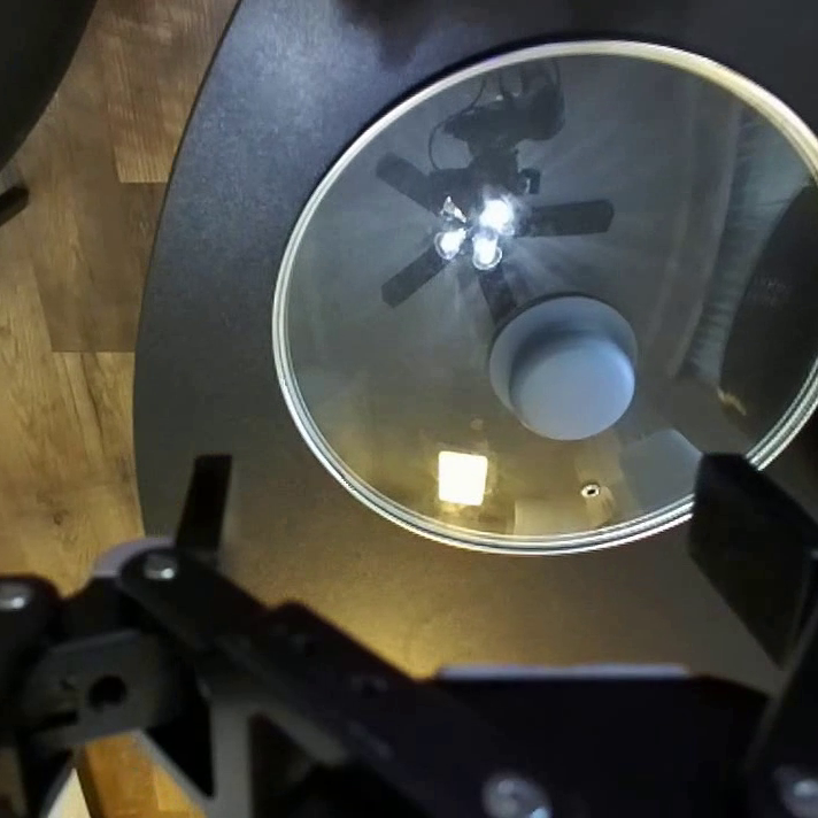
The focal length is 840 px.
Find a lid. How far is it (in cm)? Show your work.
Location: (568, 285)
Edges: (318, 456), (812, 134)
Apparent size = √((812 − 318)² + (456 − 134)²) = 590 px
Actual size ≈ 26.8 cm
Distance = focal length × actual size / apparent size = 840 × 26.8 / 590 = 38.2 cm
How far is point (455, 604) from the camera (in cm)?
50.9
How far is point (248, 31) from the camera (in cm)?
35.0
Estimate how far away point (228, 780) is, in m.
0.100
